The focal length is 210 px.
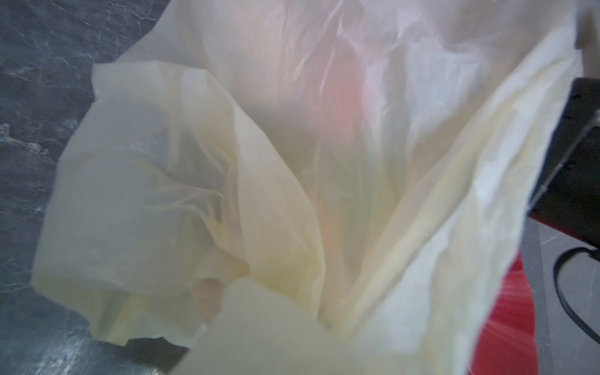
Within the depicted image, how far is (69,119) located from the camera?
0.123 metres

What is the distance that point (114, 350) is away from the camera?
0.117 metres

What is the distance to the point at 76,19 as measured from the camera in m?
0.132

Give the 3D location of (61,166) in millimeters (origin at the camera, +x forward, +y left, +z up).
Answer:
(118, 134, 7)

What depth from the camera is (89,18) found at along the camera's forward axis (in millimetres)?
135

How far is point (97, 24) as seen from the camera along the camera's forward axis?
0.449ft

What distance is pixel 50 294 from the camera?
0.108 meters

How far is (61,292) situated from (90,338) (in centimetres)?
2.7

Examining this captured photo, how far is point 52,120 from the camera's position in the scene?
11.9 cm

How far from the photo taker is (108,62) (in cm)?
13.7

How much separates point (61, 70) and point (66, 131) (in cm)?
3.6

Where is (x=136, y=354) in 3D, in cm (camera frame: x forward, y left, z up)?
(12.1, 9.4, -9.4)

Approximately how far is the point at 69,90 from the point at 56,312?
0.116 m

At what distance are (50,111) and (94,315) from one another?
11.0 centimetres

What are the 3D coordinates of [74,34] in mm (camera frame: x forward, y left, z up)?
(130, 140, 85)

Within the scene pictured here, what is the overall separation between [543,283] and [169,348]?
0.852 meters

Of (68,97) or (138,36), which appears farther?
(138,36)

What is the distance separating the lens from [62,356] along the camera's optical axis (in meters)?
0.107
